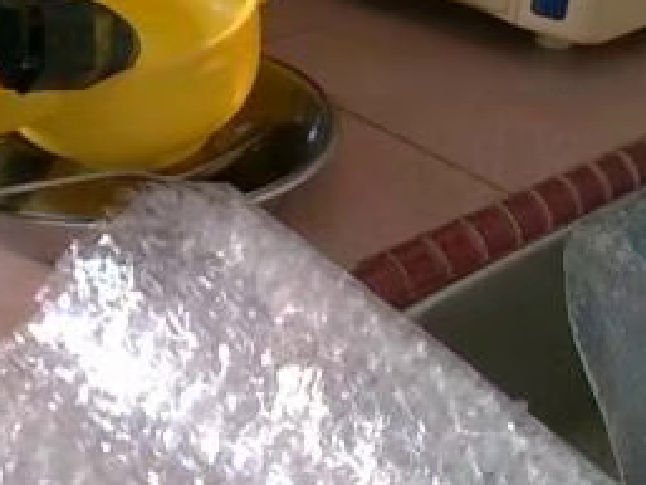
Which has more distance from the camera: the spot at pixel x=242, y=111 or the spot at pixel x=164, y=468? the spot at pixel x=242, y=111
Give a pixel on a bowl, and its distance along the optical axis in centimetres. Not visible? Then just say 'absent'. x=192, y=61, 34.7 cm
